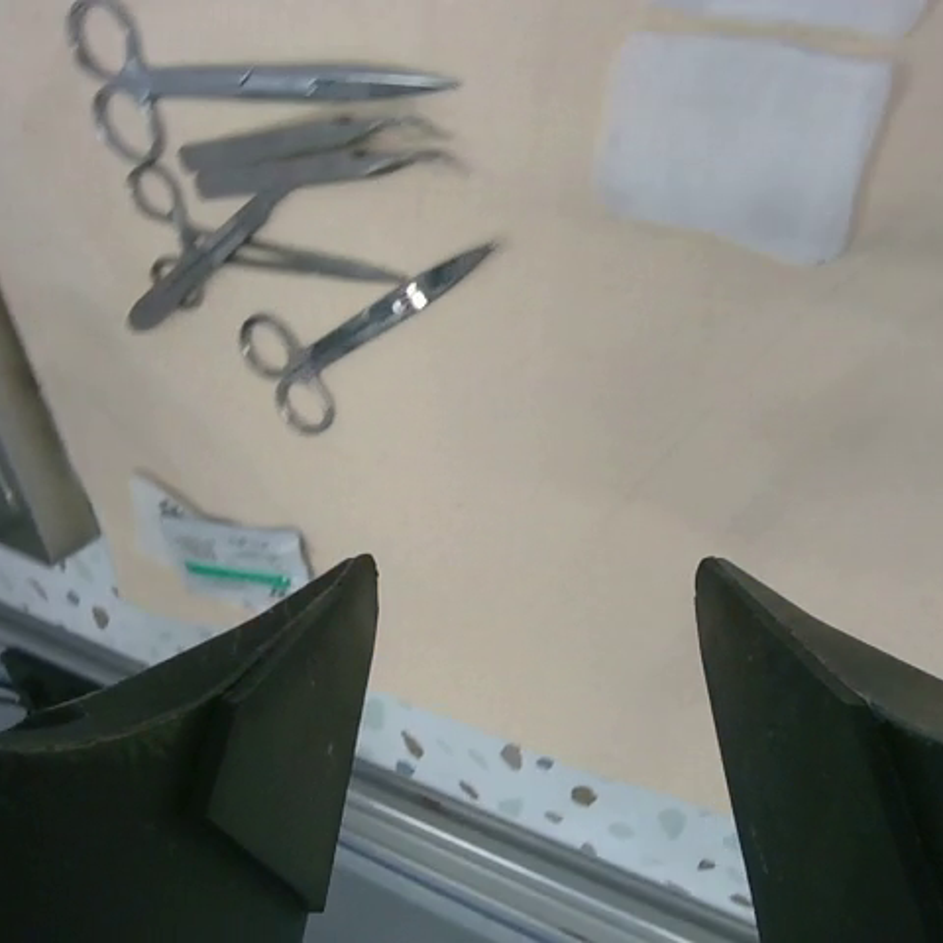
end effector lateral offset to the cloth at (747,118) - Right 5.3 cm
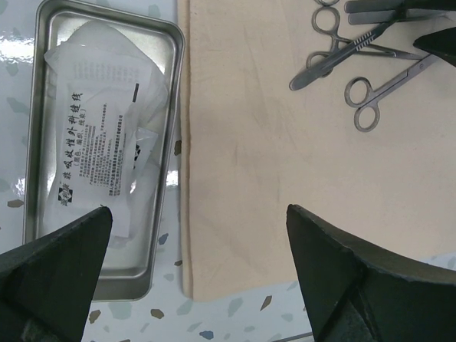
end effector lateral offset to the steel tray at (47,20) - Left 9.9 cm
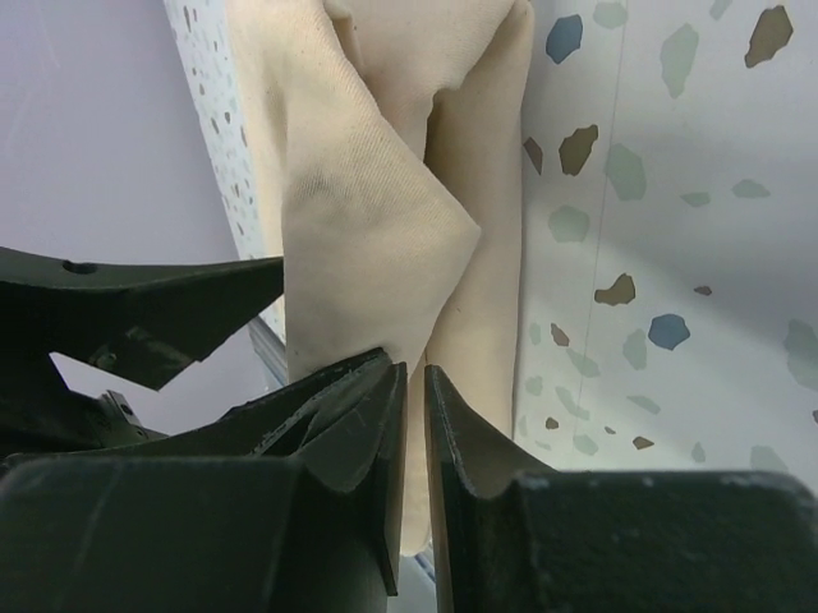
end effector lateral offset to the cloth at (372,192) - Left 1.1 cm
